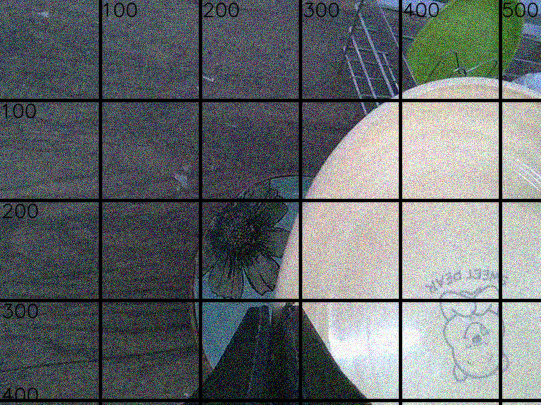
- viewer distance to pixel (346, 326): 11.8 centimetres
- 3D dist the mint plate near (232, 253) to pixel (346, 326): 14.8 centimetres
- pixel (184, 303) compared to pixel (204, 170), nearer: pixel (184, 303)
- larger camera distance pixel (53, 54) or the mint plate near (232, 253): pixel (53, 54)
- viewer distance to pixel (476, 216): 14.0 centimetres
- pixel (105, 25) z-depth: 37.0 centimetres
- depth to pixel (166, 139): 32.1 centimetres
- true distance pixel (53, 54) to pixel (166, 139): 14.9 centimetres
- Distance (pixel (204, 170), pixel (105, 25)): 21.8 centimetres
